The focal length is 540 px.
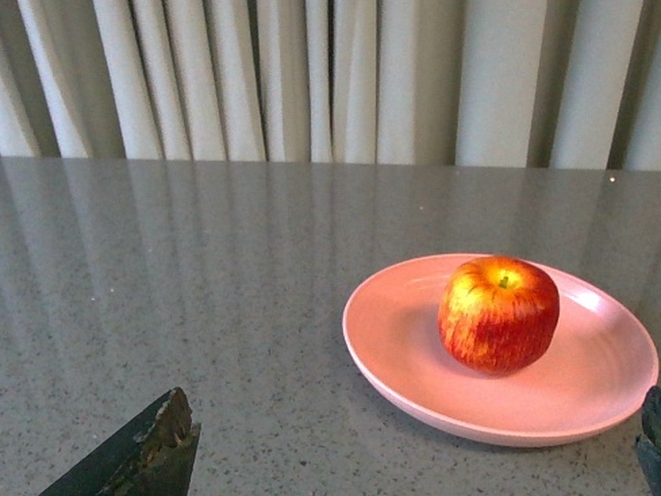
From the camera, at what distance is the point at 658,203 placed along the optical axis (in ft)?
2.024

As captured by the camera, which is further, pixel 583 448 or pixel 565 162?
pixel 565 162

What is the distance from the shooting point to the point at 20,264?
48.2cm

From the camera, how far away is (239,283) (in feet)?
1.471

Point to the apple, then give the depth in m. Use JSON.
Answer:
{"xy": [499, 315], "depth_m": 0.297}

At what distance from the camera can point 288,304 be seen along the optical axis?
1.364 ft

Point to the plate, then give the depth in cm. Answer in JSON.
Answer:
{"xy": [385, 337], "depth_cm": 36.5}

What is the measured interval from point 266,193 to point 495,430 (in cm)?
44.1

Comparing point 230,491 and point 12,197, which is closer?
point 230,491

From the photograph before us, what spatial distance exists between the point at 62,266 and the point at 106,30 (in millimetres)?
347

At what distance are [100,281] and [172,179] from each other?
0.865 ft

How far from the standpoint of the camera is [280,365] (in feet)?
1.139

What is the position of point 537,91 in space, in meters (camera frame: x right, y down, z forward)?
(0.268, -0.202, 0.696)

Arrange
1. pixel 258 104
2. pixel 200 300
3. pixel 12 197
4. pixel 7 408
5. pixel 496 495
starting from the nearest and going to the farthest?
pixel 496 495 → pixel 7 408 → pixel 200 300 → pixel 12 197 → pixel 258 104

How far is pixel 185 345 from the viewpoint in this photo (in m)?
0.370

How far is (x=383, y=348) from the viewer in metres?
0.355

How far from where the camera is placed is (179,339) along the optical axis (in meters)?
0.377

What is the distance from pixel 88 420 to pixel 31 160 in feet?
1.899

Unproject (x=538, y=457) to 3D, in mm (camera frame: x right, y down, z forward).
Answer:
(110, 111, 273)
